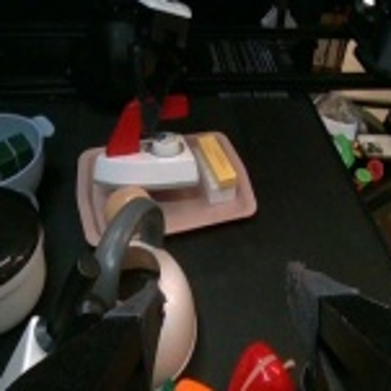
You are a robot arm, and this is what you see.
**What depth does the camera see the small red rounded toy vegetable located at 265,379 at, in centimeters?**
Somewhere near 34.1 cm.

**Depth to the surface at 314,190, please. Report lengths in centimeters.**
It's about 56.3 cm away.

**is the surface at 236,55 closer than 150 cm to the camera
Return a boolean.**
True

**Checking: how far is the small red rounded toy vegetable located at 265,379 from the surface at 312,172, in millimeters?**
roughly 305 mm

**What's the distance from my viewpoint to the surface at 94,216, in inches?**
About 19.9 in.

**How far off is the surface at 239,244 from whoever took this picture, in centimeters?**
The surface at 239,244 sits about 49.4 cm away.

